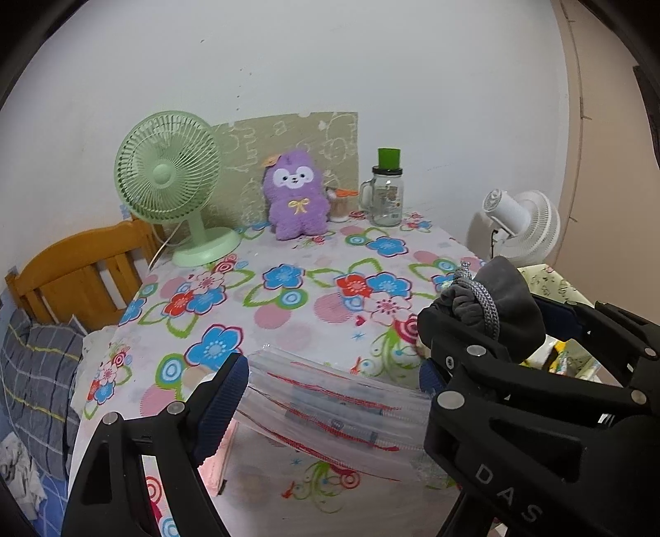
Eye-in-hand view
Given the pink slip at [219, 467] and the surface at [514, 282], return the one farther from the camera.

Of the pink slip at [219, 467] and the surface at [514, 282], the one with the larger depth is the pink slip at [219, 467].

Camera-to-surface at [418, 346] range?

Seen from the camera, the surface at [418, 346] lies at a depth of 11.4 in.

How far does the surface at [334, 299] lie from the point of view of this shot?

From the viewpoint of this photo, the surface at [334, 299] is 14.8 in away.

